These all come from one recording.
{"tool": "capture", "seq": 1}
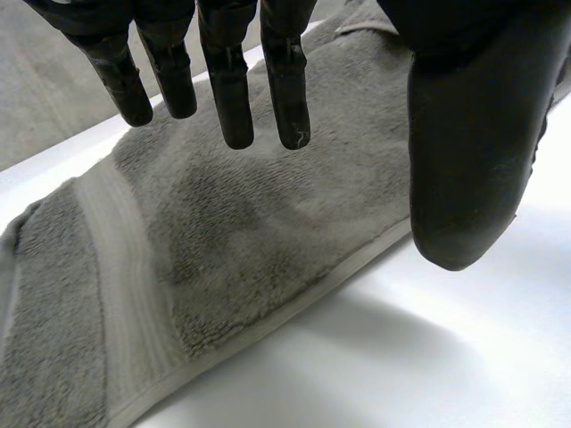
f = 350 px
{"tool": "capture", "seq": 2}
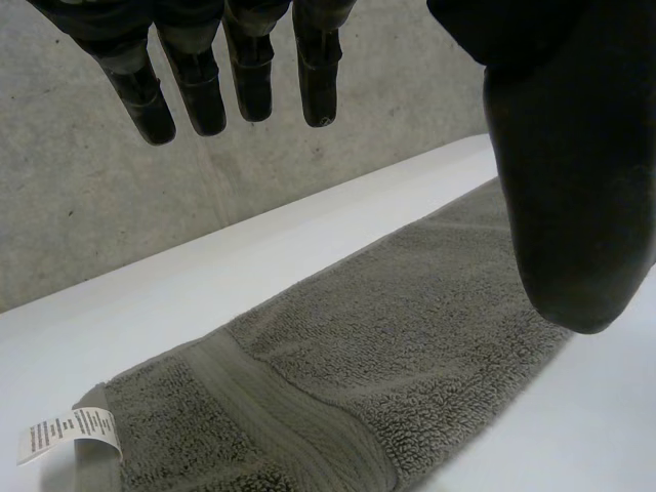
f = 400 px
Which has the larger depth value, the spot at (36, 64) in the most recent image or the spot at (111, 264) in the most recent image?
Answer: The spot at (111, 264) in the most recent image lies farther out.
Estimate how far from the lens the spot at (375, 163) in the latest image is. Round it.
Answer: Maybe 85 cm.
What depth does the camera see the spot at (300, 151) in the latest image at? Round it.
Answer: It's 75 cm away.
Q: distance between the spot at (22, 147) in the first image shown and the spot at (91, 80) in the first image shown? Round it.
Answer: 17 cm
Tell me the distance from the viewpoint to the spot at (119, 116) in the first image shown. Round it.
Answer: Roughly 66 cm.
